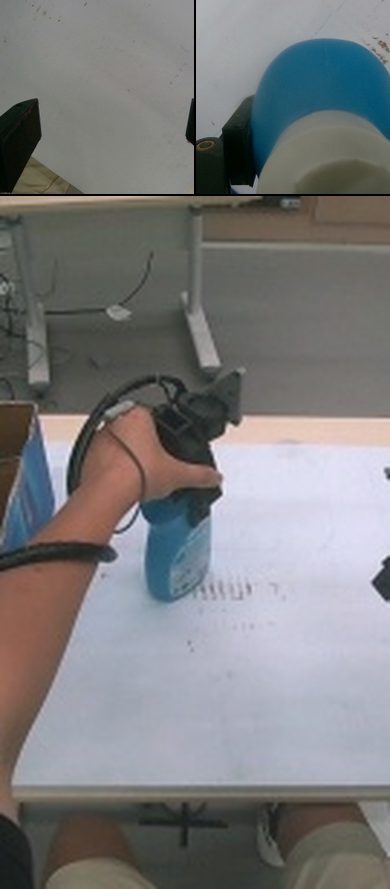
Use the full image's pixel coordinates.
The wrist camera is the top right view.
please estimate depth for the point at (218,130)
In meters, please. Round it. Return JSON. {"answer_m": 0.22}
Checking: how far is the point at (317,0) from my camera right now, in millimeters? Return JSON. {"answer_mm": 190}
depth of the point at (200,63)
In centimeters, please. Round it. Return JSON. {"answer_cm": 21}
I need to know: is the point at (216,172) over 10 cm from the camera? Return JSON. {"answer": false}
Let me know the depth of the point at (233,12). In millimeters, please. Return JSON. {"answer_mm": 197}
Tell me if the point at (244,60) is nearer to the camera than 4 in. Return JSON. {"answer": false}
